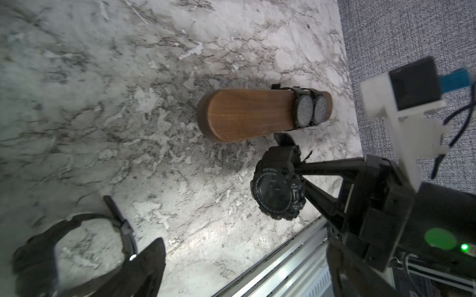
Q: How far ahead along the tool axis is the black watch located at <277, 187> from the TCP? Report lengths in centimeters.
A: 5.8 cm
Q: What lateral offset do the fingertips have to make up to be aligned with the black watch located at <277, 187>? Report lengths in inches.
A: Right: 1.2 in
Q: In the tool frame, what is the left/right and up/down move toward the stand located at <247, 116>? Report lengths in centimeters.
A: Right: 0.5 cm / up: 4.2 cm
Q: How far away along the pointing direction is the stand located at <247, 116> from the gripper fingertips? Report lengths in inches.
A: 4.0 in
